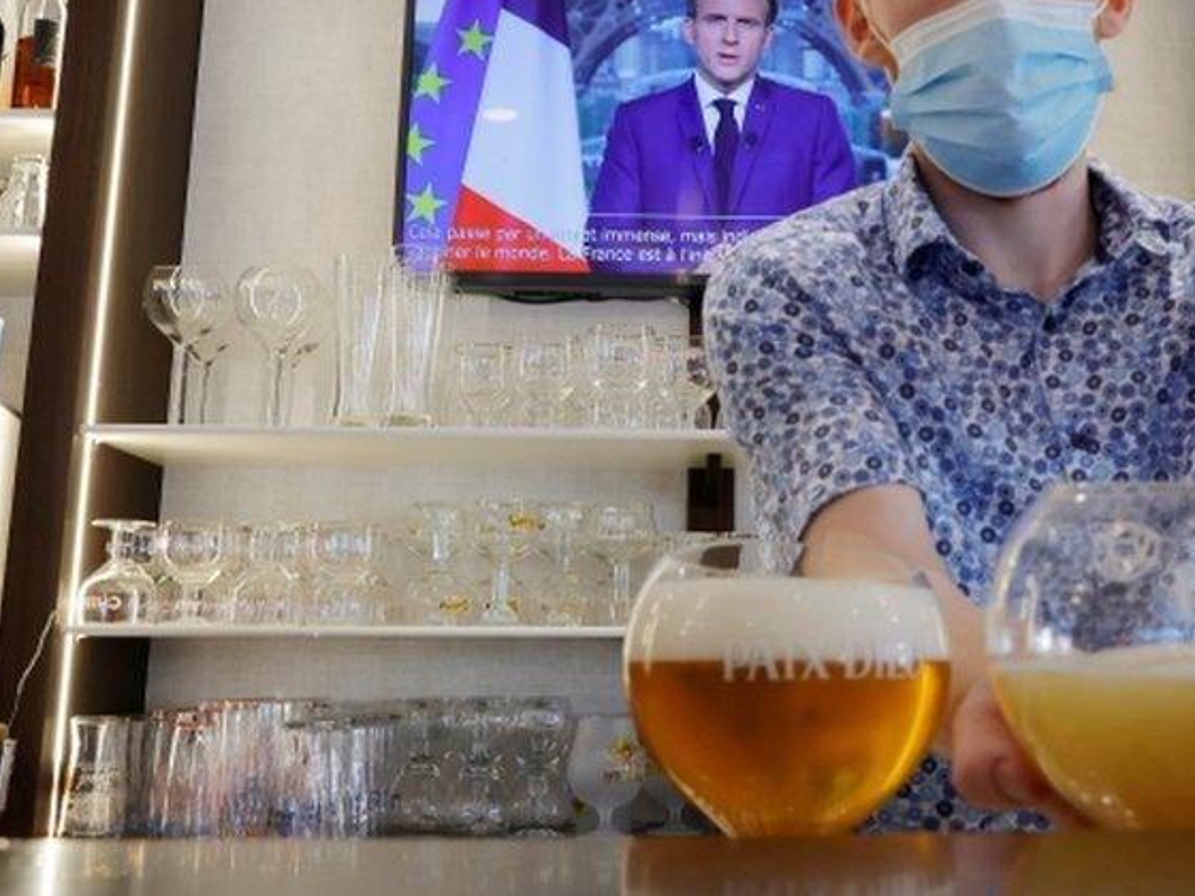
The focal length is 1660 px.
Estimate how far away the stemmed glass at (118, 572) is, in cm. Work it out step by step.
Edge pixels: (116, 518), (116, 624)
True size ~ 17.9 cm
Size in pixels = 624 - 518 = 106 px
Distance = focal length * true size / size in pixels = 1660 * 17.9 / 106 = 280.3 cm
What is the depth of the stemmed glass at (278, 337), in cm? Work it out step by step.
Edge pixels: (259, 267), (288, 422)
True size ~ 28.6 cm
Size in pixels = sqrt((288 - 259)**2 + (422 - 267)**2) = 158 px
Distance = focal length * true size / size in pixels = 1660 * 28.6 / 158 = 300.5 cm
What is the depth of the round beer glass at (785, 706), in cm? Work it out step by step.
Edge pixels: (622, 682), (949, 682)
True size ~ 11.8 cm
Size in pixels = 949 - 622 = 327 px
Distance = focal length * true size / size in pixels = 1660 * 11.8 / 327 = 59.9 cm
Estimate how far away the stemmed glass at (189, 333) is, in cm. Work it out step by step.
Edge pixels: (175, 265), (185, 424)
True size ~ 28.7 cm
Size in pixels = sqrt((185 - 175)**2 + (424 - 265)**2) = 159 px
Distance = focal length * true size / size in pixels = 1660 * 28.7 / 159 = 299.6 cm
